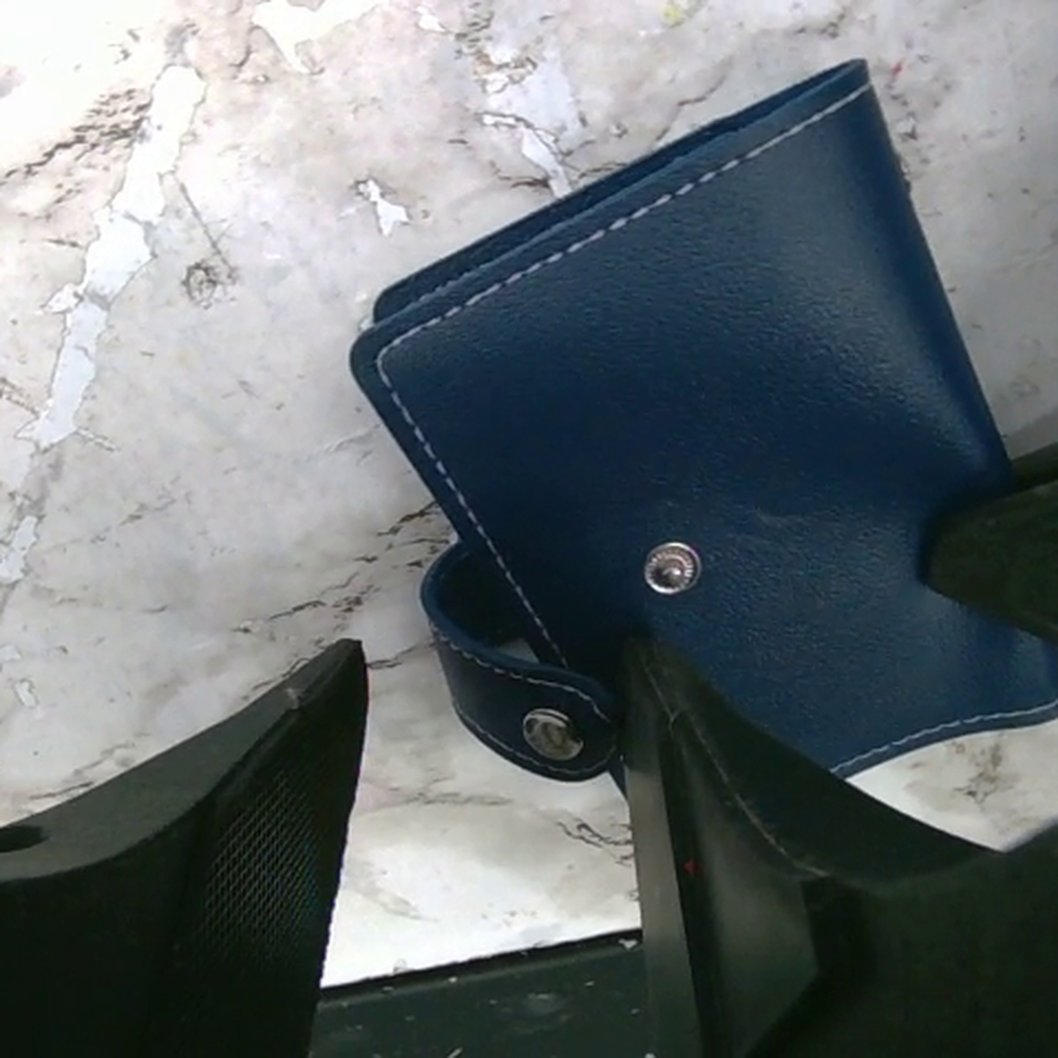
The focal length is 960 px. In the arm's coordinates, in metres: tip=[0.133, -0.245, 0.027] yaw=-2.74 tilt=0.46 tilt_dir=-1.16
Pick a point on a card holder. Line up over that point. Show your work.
Card holder: pixel (670, 383)
Going straight down, the gripper lands at: (492, 658)
Offset right in the image: about 0.026 m
Offset up in the image: about 0.043 m
Image right, in the arm's axes = (cos(yaw), sin(yaw)) = (cos(-2.74), sin(-2.74)) = (-0.920, -0.391)
Image up, in the arm's axes = (-sin(yaw), cos(yaw)) = (0.391, -0.920)
Move = offset right * image right + offset up * image up = 0.026 * (-0.920, -0.391) + 0.043 * (0.391, -0.920) = (-0.007, -0.050) m
Goal = tip + move = (0.133, -0.245) + (-0.007, -0.050) = (0.126, -0.295) m
Distance to move = sqrt((-0.007)^2 + (-0.050)^2) = 0.050 m
Lined up already (within 0.02 m)? 0.050 >= 0.02, so no
